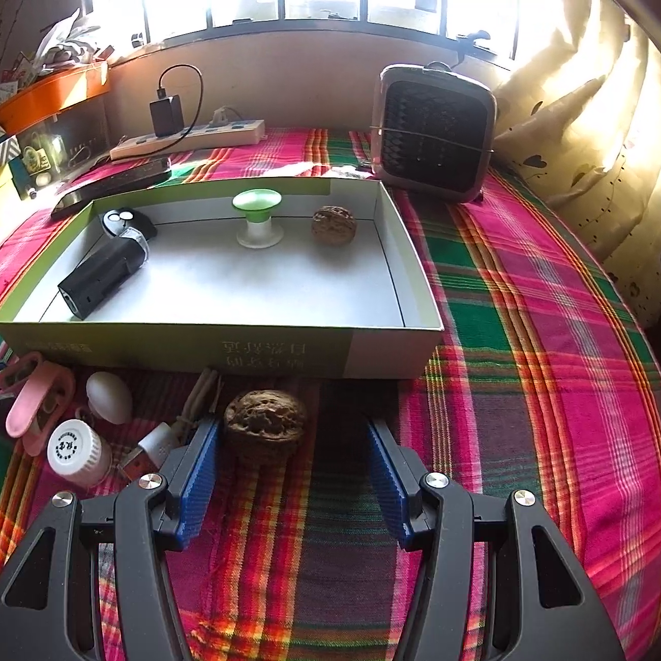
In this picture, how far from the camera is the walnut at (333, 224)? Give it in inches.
Roughly 7.5 inches.
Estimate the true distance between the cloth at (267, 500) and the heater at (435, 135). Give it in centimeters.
Roughly 30.3 centimeters.
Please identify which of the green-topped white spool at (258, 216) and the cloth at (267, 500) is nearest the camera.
The cloth.
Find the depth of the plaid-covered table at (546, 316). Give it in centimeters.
Roughly 16.7 centimeters.
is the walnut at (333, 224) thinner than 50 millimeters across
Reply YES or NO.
YES.
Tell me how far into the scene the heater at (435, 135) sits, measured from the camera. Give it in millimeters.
Roughly 216 millimeters.
